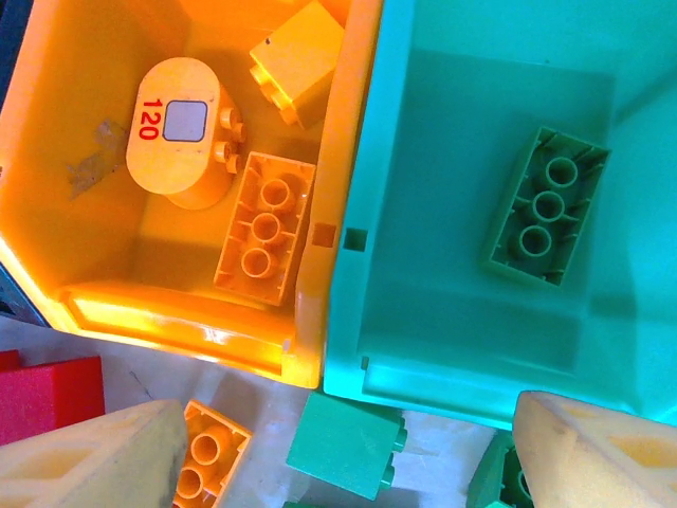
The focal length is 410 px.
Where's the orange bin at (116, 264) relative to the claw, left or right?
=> left
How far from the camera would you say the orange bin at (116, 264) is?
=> 0.197 m
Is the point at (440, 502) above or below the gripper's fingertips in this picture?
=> below
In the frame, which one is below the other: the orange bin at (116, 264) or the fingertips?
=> the fingertips
